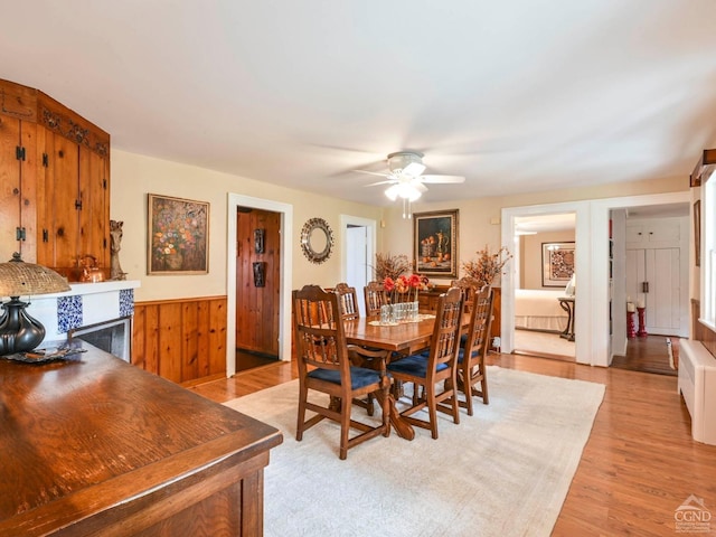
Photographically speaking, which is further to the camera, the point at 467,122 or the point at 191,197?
the point at 191,197

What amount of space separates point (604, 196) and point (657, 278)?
11.0 feet

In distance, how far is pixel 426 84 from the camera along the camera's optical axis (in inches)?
85.4

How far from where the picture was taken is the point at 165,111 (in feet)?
8.39

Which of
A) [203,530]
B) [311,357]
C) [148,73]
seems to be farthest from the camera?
[311,357]

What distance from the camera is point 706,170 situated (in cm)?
302

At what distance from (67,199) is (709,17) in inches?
143

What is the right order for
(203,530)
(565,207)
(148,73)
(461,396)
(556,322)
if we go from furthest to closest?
(556,322) > (565,207) > (461,396) > (148,73) > (203,530)

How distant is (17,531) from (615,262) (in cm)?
621

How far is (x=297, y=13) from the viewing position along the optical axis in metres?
1.58

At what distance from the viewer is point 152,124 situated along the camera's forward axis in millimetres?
2795

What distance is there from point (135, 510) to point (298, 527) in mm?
1352

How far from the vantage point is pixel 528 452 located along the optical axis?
249 cm

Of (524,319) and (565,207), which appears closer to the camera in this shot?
(565,207)

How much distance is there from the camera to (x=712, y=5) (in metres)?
1.51

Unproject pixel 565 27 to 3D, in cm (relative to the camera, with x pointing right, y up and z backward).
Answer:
(90, 105, -165)

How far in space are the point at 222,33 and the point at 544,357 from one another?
521 cm

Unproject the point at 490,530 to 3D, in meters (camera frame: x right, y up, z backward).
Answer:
(0.61, -1.21, -1.75)

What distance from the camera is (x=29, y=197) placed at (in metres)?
2.27

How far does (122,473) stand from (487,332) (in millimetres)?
3058

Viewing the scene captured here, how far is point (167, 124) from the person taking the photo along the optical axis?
2793 millimetres

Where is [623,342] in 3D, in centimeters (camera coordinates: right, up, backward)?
(377, -105, -539)
